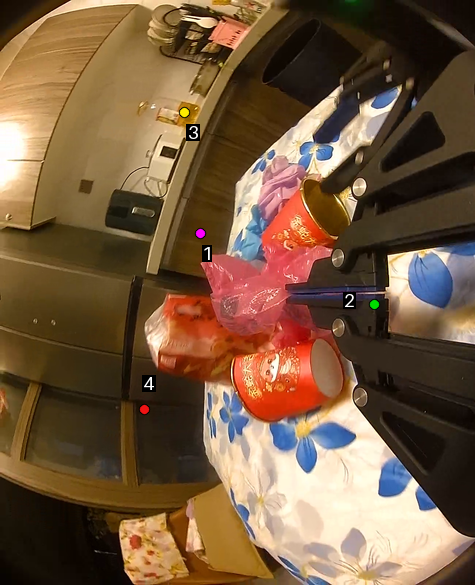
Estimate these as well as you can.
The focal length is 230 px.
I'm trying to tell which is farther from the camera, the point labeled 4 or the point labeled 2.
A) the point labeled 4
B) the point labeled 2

A

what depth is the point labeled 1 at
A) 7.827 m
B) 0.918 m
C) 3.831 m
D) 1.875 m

B

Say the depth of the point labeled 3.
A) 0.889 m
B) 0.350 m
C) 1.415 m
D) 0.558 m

A

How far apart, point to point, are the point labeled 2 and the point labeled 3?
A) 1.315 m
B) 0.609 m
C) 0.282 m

A

